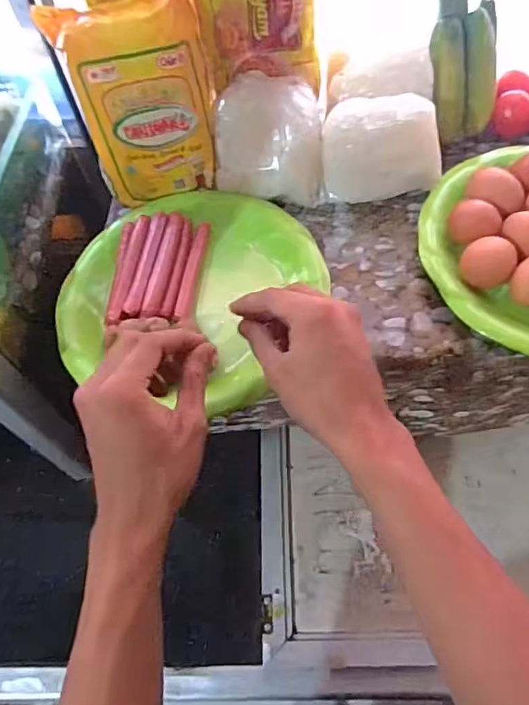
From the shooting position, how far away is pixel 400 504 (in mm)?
327

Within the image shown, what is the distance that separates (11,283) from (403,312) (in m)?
0.388

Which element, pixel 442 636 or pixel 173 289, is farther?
pixel 173 289

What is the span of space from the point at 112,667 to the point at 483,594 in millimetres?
213

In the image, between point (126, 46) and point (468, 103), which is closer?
point (126, 46)

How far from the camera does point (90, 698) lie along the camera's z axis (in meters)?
0.305

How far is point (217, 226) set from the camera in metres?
0.535

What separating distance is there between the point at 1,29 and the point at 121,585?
2.149ft

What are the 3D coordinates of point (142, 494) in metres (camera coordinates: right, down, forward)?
(-0.072, 0.084, 0.324)

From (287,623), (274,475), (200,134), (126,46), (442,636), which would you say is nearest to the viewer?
(442,636)

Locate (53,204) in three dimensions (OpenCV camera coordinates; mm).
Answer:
(-248, -174, 630)

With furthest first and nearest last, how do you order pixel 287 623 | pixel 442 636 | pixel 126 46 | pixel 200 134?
1. pixel 287 623
2. pixel 200 134
3. pixel 126 46
4. pixel 442 636

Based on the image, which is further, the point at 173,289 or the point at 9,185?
the point at 9,185

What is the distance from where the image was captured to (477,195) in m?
0.502

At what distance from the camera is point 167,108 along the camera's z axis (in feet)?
1.591

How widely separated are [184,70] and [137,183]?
13.0cm

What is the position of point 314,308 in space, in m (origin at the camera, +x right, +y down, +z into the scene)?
(0.033, -0.029, 0.351)

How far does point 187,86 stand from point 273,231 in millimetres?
150

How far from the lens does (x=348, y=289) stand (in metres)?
0.498

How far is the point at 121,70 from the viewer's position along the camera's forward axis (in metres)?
0.458

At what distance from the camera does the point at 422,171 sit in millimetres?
506

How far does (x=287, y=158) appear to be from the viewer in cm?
50.4

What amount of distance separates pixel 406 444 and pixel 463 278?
187 millimetres
